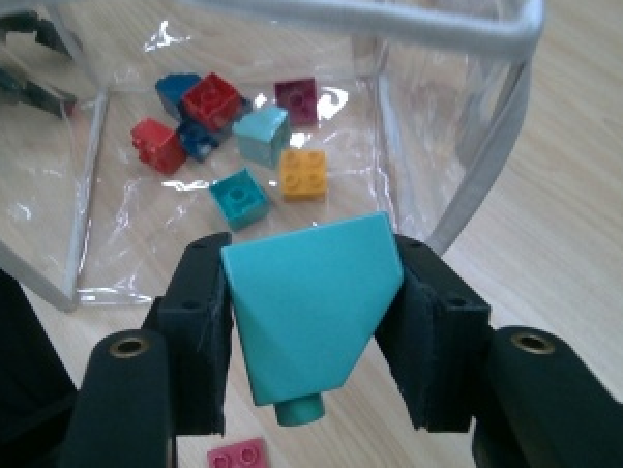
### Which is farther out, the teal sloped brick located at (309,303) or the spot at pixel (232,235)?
Farther: the spot at pixel (232,235)

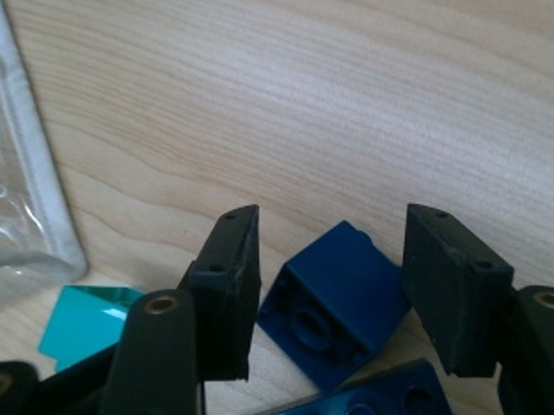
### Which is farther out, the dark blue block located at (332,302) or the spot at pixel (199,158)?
Farther: the spot at pixel (199,158)

